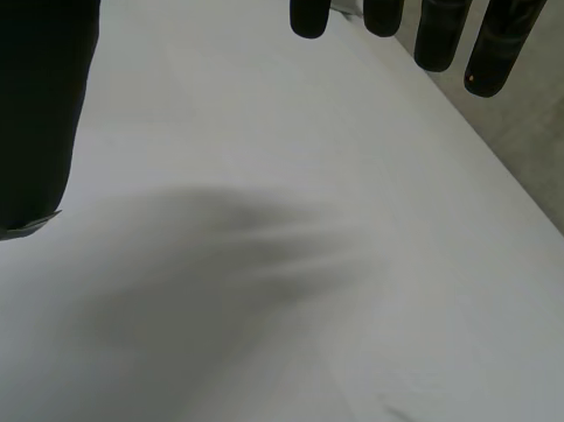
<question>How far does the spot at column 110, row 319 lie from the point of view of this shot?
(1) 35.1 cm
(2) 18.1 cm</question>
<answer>2</answer>
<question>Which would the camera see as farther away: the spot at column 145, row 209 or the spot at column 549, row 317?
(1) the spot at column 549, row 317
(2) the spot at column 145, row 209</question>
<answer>1</answer>
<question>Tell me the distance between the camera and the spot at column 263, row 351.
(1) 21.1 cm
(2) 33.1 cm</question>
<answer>1</answer>
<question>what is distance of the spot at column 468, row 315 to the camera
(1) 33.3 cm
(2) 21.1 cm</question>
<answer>1</answer>
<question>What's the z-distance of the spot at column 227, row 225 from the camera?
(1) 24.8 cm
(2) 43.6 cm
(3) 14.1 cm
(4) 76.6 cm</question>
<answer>1</answer>
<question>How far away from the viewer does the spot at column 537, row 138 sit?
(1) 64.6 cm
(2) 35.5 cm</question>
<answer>1</answer>
